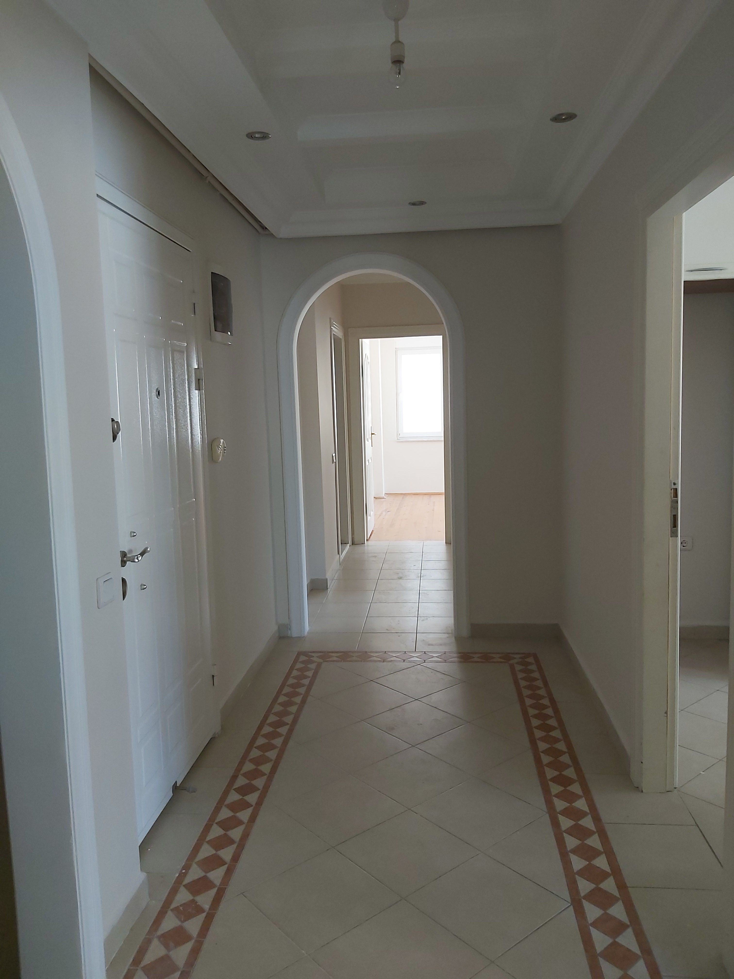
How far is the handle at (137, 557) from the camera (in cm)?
234.1
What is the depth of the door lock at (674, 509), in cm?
252.9
